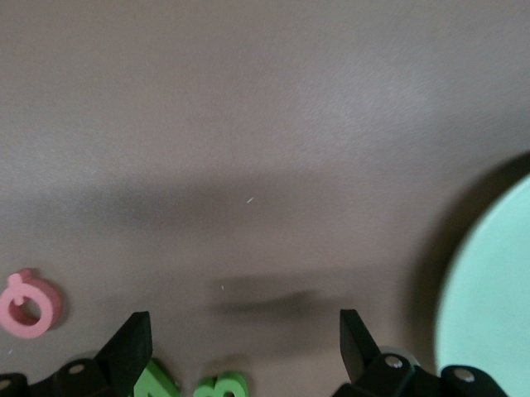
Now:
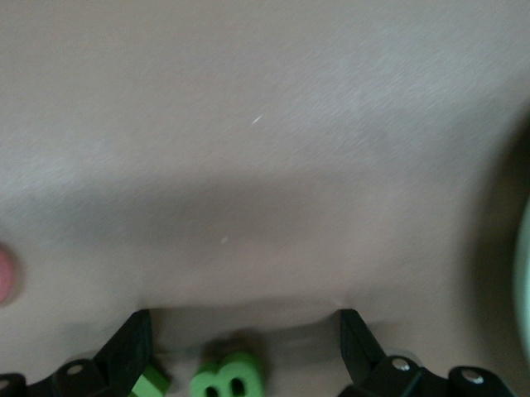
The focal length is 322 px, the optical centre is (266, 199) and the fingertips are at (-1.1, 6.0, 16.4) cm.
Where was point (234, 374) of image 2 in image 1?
[227, 389]
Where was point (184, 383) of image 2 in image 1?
[189, 393]
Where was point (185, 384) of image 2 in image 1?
[191, 394]
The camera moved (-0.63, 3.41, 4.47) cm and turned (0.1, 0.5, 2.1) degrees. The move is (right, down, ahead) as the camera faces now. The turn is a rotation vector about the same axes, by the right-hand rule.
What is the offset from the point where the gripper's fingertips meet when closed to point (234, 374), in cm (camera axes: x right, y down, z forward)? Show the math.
Same point in image 1: (227, 389)
Lens distortion: small, but the point shifts too little to triangulate reliably
Depth by eye: about 13.7 cm
Right of the camera = (x - centre x) * depth / focal length = (234 - 266) * 13.7 / 322 = -1.4 cm
Down from the camera = (y - centre y) * depth / focal length = (374 - 199) * 13.7 / 322 = 7.4 cm
From the fingertips = (right, down, depth) - fingertips = (-1.4, 7.4, 13.7) - (-1.1, 6.0, 16.4) = (-0.3, 1.4, -2.7) cm
Between the fingers? maybe
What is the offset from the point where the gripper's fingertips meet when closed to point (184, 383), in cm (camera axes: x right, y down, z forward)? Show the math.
Same point in image 1: (189, 393)
Lens distortion: small
Without the rotation = (189, 393) rotated by (-0.1, -0.5, -2.1) degrees = (193, 397)
Parallax in y = 397 - 383 = 14 px
Pixels from centre = 397 - 199 = 198 px
Depth = (focal length * move down - pixels from centre * move ahead) / parallax = (322 * 3.41 - 198 * 4.47) / 14 = (1098.02 - 885.06) / 14 = 212.96 / 14 = 15.2 cm
Right of the camera = (x - centre x) * depth / focal length = (184 - 266) * 15.2 / 322 = -3.9 cm
Down from the camera = (y - centre y) * depth / focal length = (383 - 199) * 15.2 / 322 = 8.7 cm
From the fingertips = (right, down, depth) - fingertips = (-3.9, 8.7, 15.2) - (-1.1, 6.0, 16.4) = (-2.8, 2.7, -1.2) cm
Between the fingers? no
